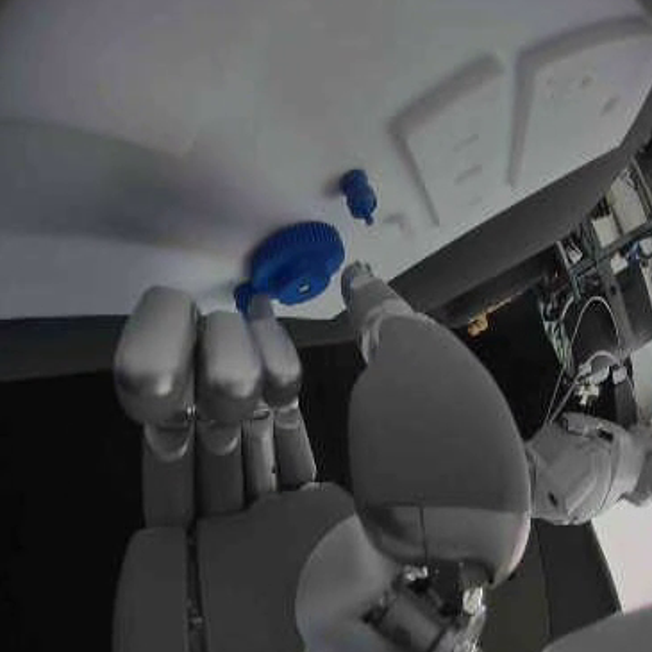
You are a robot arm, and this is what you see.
Operator: Can you tell how far the blue gear located at (295, 261) is from the camera?
Robot: 13.4 centimeters
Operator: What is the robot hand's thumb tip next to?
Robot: The thumb tip is next to the large blue toothed wheel.
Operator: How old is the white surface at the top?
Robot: Can't tell its age from the photo.
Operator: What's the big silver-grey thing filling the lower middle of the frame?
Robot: It's a robotic hand with jointed metallic fingers.
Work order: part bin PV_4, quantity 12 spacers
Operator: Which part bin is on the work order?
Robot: PV_4
